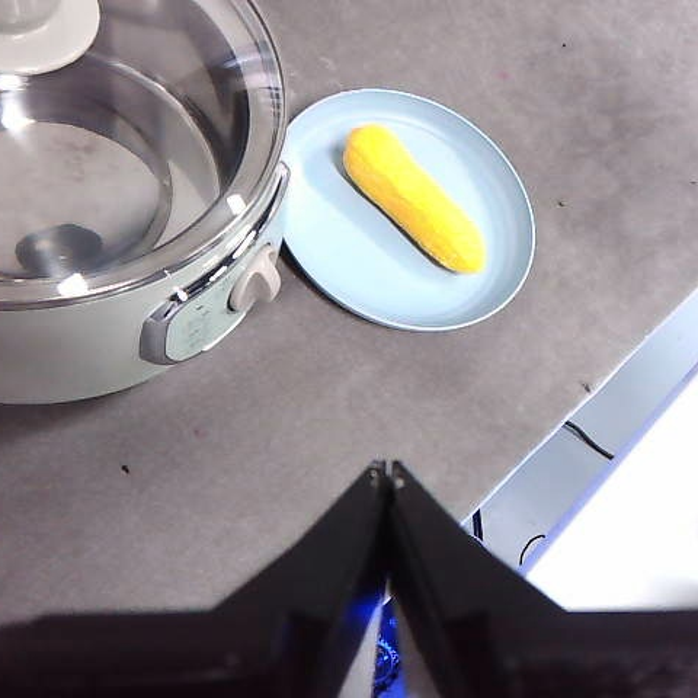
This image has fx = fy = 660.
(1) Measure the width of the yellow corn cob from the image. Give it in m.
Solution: About 0.038 m.
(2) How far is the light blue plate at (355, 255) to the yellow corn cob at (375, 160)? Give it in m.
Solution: About 0.068 m.
